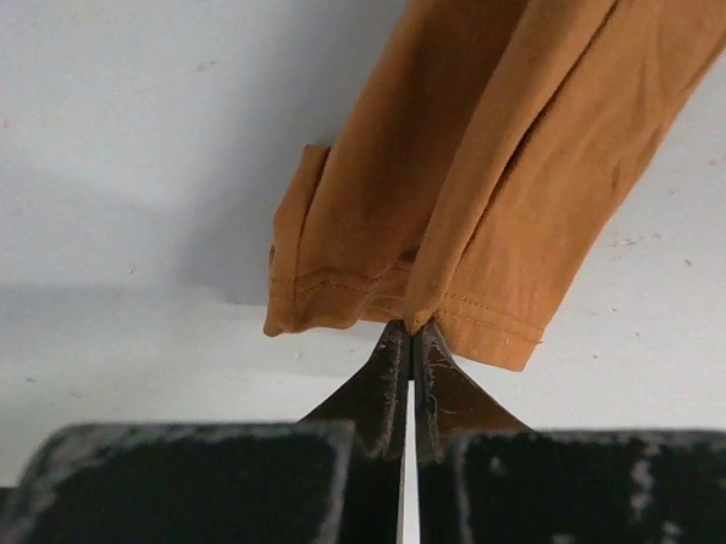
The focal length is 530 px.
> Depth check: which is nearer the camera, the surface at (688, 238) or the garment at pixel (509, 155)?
the garment at pixel (509, 155)
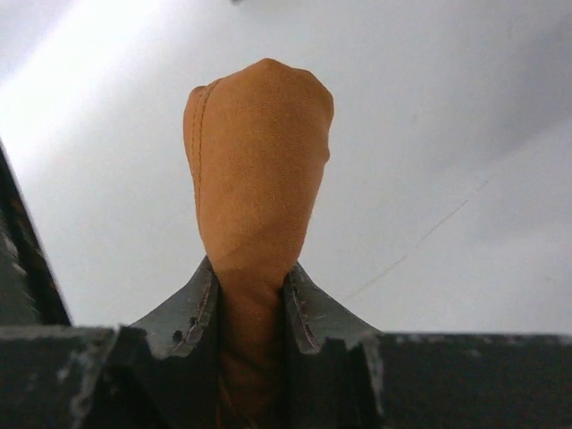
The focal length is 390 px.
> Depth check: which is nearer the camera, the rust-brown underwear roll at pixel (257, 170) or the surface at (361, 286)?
the rust-brown underwear roll at pixel (257, 170)
